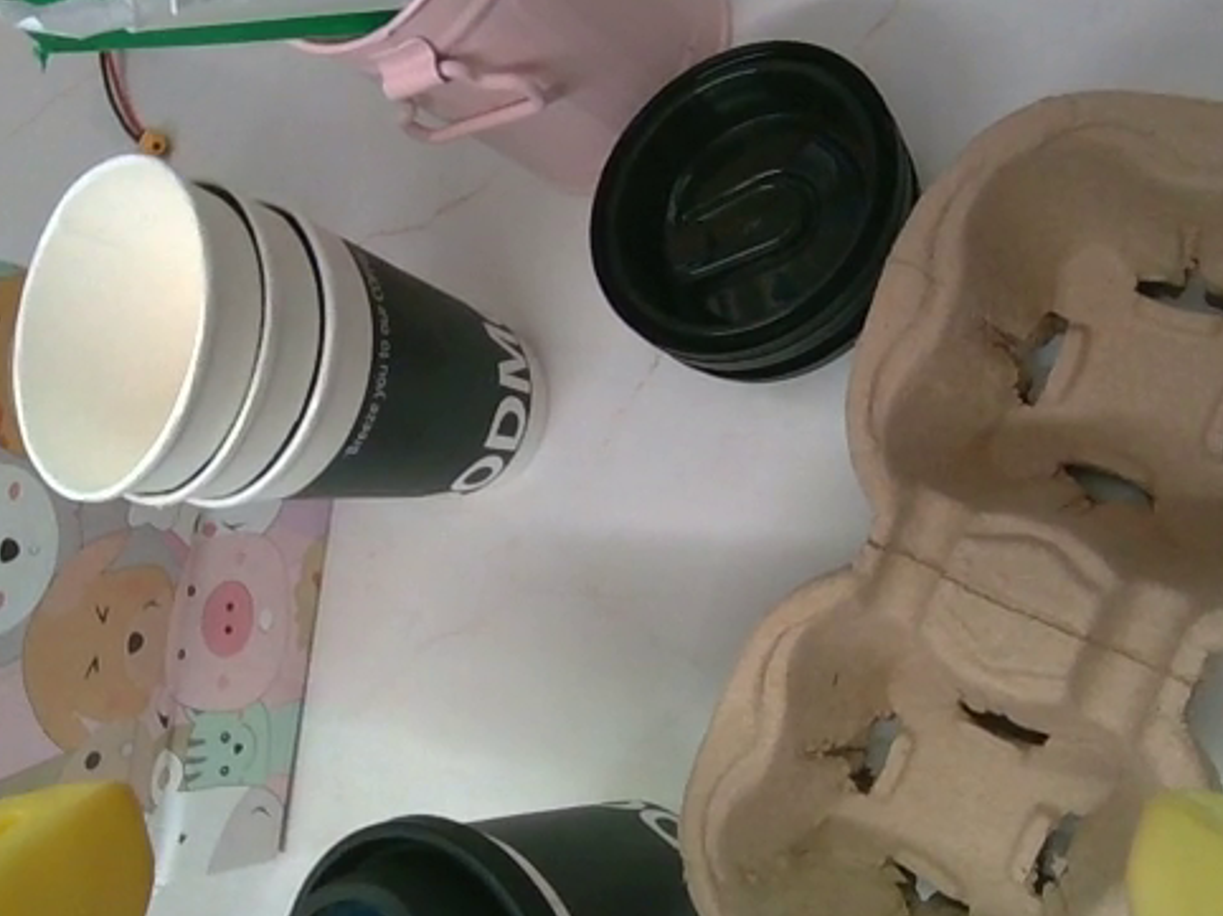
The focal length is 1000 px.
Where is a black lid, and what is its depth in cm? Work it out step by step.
Position in the image: (759, 189)
Opposite edges: (684, 362), (820, 48)
Apparent span = √((820 − 684)² + (362 − 48)²) = 342 px
True span ≈ 9.0 cm
Distance from the camera = focal length × true span ÷ apparent span = 1000 × 9.0 ÷ 342 = 26.3 cm
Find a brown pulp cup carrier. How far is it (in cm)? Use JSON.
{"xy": [1148, 384], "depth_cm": 22.8}
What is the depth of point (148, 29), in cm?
18.2
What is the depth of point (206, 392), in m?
0.230
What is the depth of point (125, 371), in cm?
28.8
